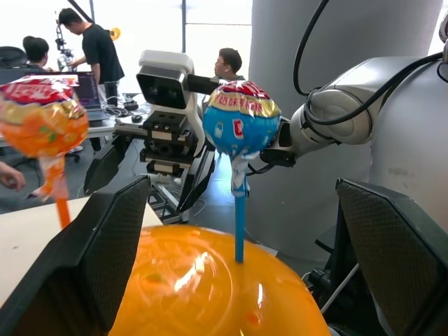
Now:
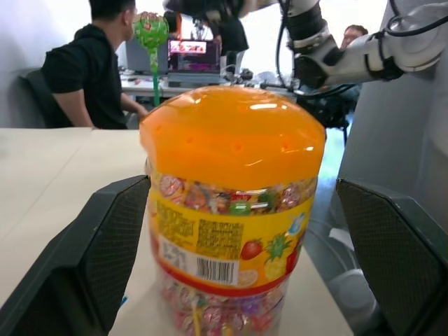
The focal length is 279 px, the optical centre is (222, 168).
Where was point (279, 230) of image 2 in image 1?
out of view
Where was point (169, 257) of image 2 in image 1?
out of view
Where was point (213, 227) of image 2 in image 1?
out of view
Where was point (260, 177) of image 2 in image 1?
out of view
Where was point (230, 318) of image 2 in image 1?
out of view
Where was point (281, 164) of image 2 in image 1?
out of view
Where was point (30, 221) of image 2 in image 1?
out of view
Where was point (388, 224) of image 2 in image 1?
on the gripper
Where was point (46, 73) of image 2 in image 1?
out of view
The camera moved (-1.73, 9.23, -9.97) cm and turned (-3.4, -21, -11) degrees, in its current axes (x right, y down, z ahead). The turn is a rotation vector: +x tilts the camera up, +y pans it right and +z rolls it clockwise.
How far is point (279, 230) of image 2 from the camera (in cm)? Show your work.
In image 1: out of view, so can't triangulate
Depth: about 18.1 cm
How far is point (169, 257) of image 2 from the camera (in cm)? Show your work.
In image 1: out of view, so can't triangulate
Depth: about 20.6 cm
